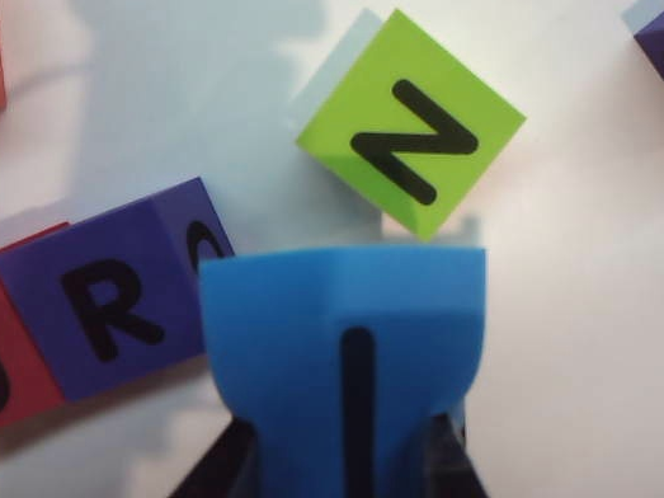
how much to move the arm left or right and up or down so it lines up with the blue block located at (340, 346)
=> 0.1 cm to the left, 0.9 cm up
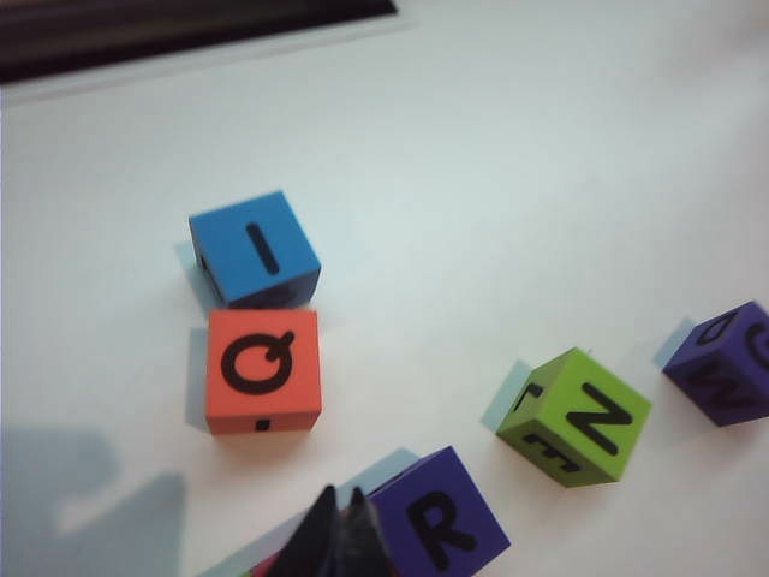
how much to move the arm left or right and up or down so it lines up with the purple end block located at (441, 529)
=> 2.9 cm to the right, 13.0 cm down
